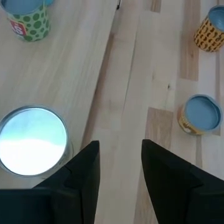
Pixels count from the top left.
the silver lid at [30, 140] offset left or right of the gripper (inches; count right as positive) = -3.0
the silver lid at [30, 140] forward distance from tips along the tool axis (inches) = 2.8
